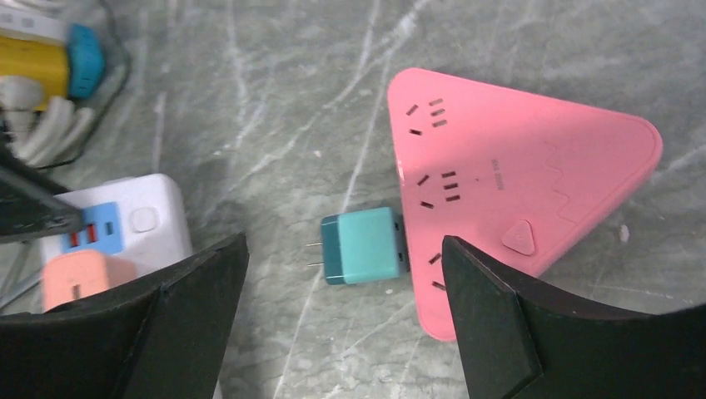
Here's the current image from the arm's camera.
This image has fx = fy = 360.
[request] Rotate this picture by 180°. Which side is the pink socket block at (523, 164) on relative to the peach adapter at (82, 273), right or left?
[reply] left
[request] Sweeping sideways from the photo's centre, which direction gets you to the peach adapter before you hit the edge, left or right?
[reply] left
